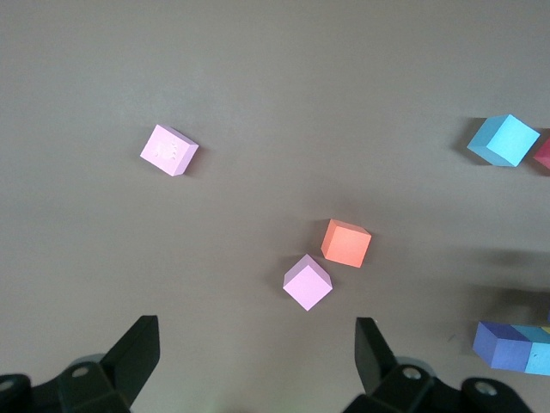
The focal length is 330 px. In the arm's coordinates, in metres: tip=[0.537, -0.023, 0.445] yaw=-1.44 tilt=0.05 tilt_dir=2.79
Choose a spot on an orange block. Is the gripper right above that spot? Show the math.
Orange block: at (346, 241)
Where the gripper would land: (277, 211)
Gap right in the picture: about 0.114 m
Gap up in the picture: about -0.043 m
Picture right, in the arm's axes = (cos(yaw), sin(yaw)) = (cos(-1.44), sin(-1.44)) = (0.130, -0.991)
Picture up, in the arm's axes = (-sin(yaw), cos(yaw)) = (0.991, 0.130)
Move = gap right * picture right + gap up * picture up = 0.114 * (0.130, -0.991) + (-0.043) * (0.991, 0.130) = (-0.028, -0.119) m
New position = tip + move = (0.537, -0.023) + (-0.028, -0.119) = (0.509, -0.142) m
Length of the move = sqrt((-0.028)^2 + (-0.119)^2) = 0.122 m
Lined up (within 0.02 m)? 0.122 >= 0.02, so no
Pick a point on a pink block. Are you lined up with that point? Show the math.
Pink block: at (168, 150)
Where the gripper would land: (277, 211)
Gap right in the picture: about -0.173 m
Gap up in the picture: about 0.112 m
Picture right, in the arm's axes = (cos(yaw), sin(yaw)) = (cos(-1.44), sin(-1.44)) = (0.130, -0.991)
Picture up, in the arm's axes = (-sin(yaw), cos(yaw)) = (0.991, 0.130)
Move = gap right * picture right + gap up * picture up = -0.173 * (0.130, -0.991) + 0.112 * (0.991, 0.130) = (0.089, 0.186) m
New position = tip + move = (0.537, -0.023) + (0.089, 0.186) = (0.626, 0.163) m
Length of the move = sqrt(0.089^2 + 0.186^2) = 0.206 m
Lined up (within 0.02 m)? 0.206 >= 0.02, so no
